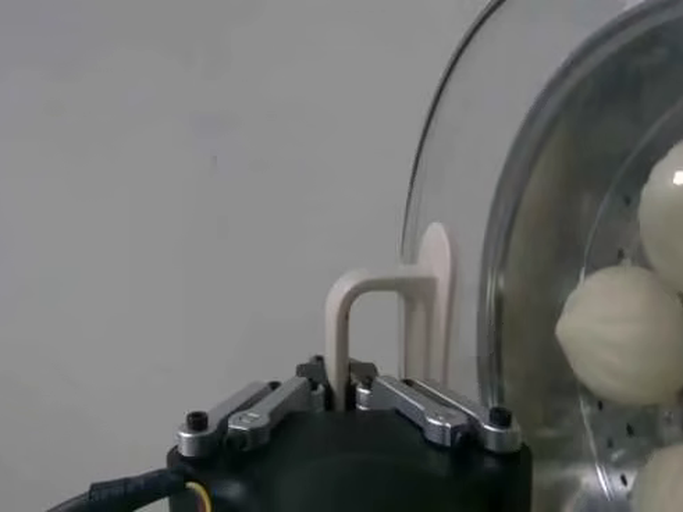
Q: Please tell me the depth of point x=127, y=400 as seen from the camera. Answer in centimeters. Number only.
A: 50.5
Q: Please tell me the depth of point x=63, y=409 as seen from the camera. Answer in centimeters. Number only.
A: 50.2
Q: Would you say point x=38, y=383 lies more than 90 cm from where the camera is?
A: nope
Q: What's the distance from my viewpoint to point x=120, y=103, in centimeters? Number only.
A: 48.2
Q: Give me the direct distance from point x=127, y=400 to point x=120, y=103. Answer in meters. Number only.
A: 0.331
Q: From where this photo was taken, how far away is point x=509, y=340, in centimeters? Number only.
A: 33.6
